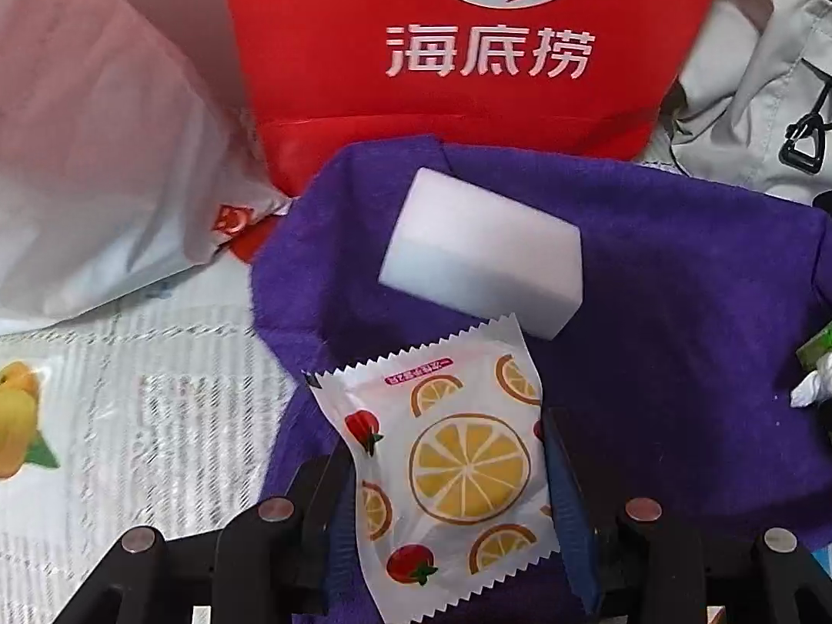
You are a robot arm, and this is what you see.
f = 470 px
Please say whether the white sponge block at 467,249 is narrow enough for gripper fingers that open to 9 centimeters. Reply YES or NO. -> YES
Going by the image alone, is the purple towel at 706,281 on the right or the left of the white sponge block at 467,249? -> right
The purple towel at 706,281 is the target. Which way does the fruit-printed sachet at 442,430 have to move in the image to reach it, right or left? -> right
